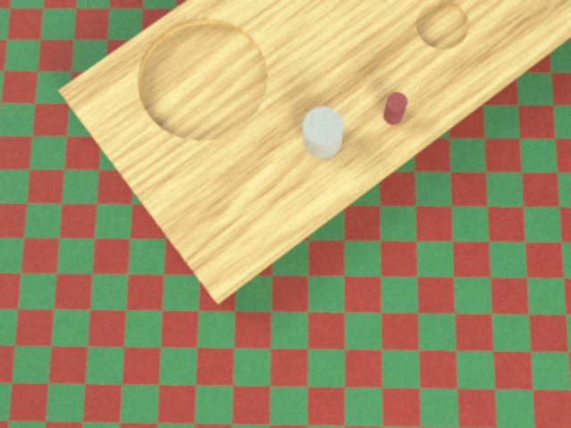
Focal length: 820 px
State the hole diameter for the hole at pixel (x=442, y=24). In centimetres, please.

2

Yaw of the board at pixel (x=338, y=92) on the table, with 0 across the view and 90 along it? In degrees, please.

37

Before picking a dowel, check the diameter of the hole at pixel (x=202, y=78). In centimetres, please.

5

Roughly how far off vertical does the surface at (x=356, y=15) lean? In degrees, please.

90

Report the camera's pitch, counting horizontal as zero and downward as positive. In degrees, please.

77

